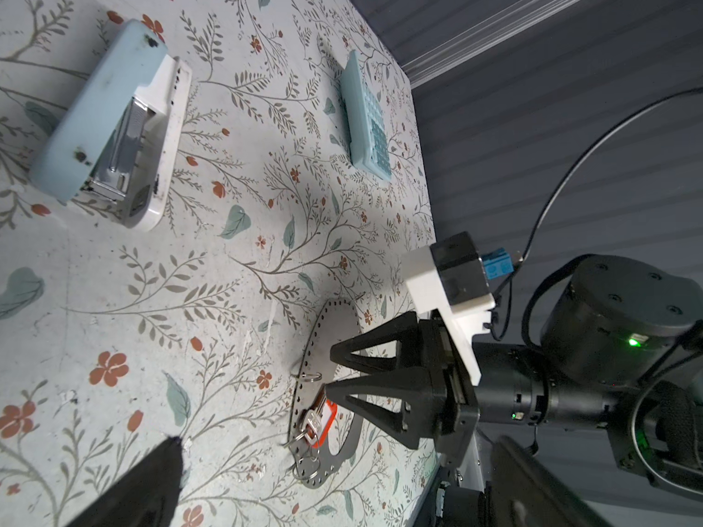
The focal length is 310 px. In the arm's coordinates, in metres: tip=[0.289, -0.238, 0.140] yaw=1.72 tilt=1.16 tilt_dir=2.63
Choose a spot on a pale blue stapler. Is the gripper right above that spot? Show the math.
Pale blue stapler: pixel (112, 130)
Where the gripper would land: (134, 434)
Gap right in the image ≈ -0.050 m
Gap up in the image ≈ 0.129 m
Image right, in the arm's axes = (cos(yaw), sin(yaw)) = (cos(1.72), sin(1.72)) = (-0.149, 0.989)
Image up, in the arm's axes = (-sin(yaw), cos(yaw)) = (-0.989, -0.149)
Move = gap right × image right + gap up × image up = -0.050 × (-0.149, 0.989) + 0.129 × (-0.989, -0.149) = (-0.120, -0.069) m
Goal = tip + move = (0.289, -0.238) + (-0.120, -0.069) = (0.169, -0.307) m
Distance to move = √((-0.120)² + (-0.069)²) = 0.138 m
Lined up (within 0.02 m)? 0.138 ≥ 0.02, so no
